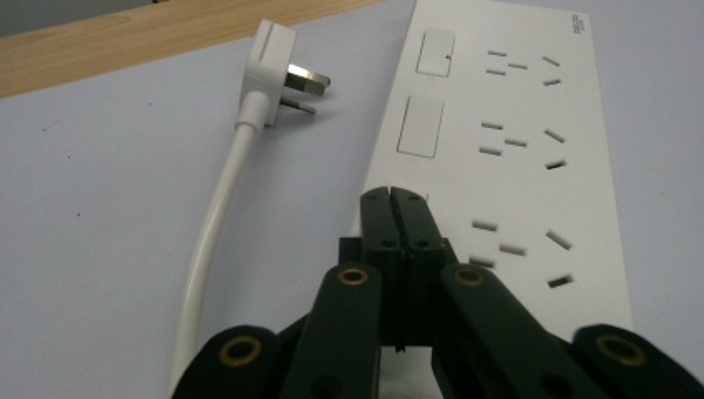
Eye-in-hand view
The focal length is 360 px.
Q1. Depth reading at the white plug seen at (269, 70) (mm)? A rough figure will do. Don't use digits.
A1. one hundred forty-six millimetres

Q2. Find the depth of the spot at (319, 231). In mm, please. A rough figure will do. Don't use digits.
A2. one hundred forty-four millimetres

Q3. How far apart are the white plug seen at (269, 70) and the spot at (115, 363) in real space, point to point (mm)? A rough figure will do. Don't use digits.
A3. one hundred nineteen millimetres

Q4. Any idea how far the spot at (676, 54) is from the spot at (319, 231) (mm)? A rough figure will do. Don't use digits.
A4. two hundred eighteen millimetres

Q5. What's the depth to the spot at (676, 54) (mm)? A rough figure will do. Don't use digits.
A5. one hundred ninety-six millimetres

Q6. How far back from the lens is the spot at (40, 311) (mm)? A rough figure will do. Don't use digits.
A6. one hundred twenty-nine millimetres

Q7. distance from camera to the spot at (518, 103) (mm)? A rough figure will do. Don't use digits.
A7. one hundred forty-four millimetres

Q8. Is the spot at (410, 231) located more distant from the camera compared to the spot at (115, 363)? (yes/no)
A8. no

